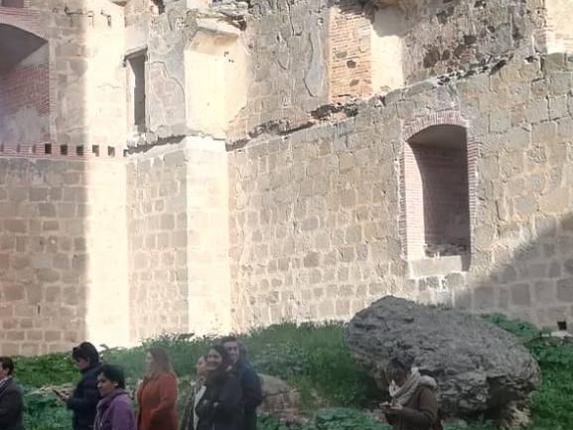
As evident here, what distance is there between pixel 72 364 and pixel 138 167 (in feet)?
14.5

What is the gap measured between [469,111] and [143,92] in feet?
20.2

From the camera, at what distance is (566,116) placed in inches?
583

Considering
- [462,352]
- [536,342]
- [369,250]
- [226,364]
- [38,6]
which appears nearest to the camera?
[226,364]

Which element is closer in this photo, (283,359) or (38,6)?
(283,359)

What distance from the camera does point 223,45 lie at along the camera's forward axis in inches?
771

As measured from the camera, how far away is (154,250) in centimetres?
1947

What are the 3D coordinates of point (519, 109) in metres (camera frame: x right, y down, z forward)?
(2.58, -1.17, 15.42)

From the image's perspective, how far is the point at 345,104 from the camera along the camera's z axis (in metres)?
17.7

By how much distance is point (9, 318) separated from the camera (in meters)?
19.1

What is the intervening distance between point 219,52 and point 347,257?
400cm

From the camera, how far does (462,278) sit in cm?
1592

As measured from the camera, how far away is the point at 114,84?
20552 mm

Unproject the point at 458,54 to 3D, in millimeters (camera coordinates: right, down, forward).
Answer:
(2064, -1950, 16717)

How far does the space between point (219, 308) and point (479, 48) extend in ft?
17.8

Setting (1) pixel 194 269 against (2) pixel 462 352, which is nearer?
(2) pixel 462 352

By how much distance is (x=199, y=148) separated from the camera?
19326 millimetres

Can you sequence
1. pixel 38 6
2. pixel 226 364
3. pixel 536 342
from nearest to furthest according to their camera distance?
1. pixel 226 364
2. pixel 536 342
3. pixel 38 6

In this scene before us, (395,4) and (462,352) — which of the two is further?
(395,4)

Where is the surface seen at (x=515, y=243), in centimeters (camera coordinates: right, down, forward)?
(252, 32, 1535)

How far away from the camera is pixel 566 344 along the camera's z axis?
1416 centimetres

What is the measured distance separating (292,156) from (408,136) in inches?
88.9

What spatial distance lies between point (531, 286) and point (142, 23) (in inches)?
319
